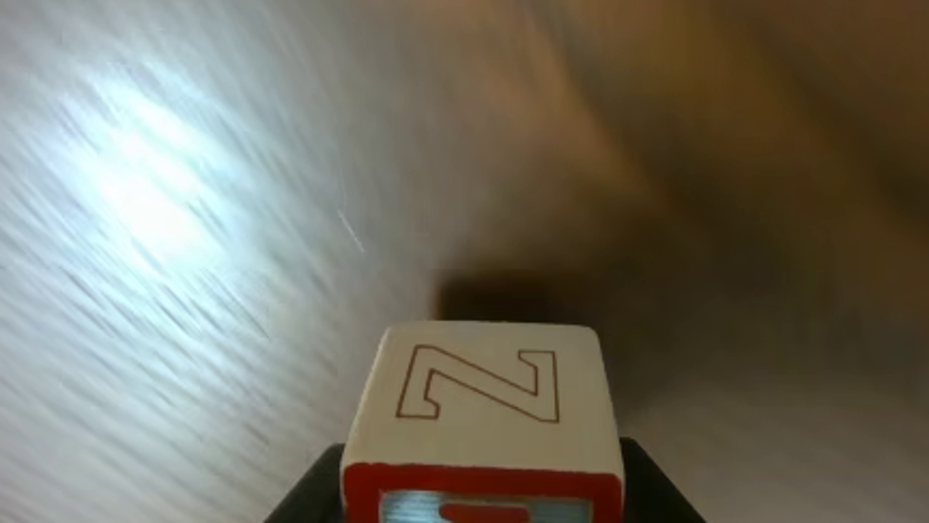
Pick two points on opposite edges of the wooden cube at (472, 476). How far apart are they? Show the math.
Physical size ≈ 2.9 cm
Edge pixels: (342, 476), (622, 476)
Size in pixels = 622 - 342 = 280 px
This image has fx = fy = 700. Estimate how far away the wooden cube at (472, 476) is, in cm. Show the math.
Depth = focal length · physical size / size in pixels = 700 · 2.9 / 280 = 7.2 cm
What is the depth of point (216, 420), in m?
0.12
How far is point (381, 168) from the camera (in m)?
0.10
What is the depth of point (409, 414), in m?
0.08
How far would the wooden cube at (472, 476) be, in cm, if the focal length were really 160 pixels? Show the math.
Depth = focal length · physical size / size in pixels = 160 · 2.9 / 280 = 1.7 cm
